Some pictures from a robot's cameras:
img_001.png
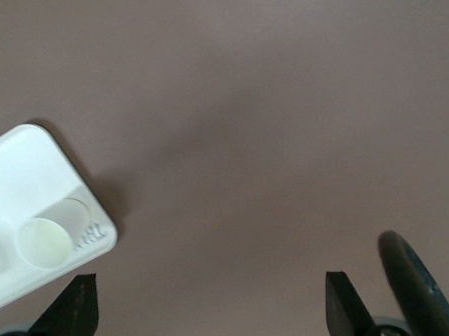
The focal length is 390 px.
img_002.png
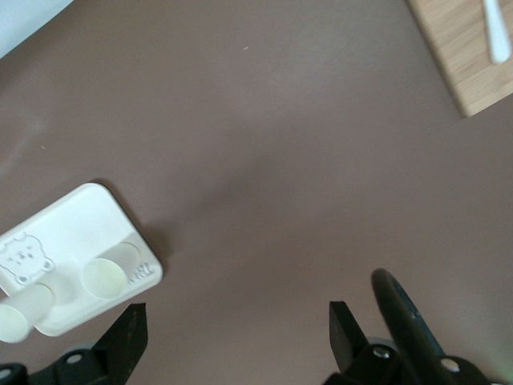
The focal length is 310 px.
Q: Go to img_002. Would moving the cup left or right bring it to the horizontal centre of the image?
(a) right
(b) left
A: a
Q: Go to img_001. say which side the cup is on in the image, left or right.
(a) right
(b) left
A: b
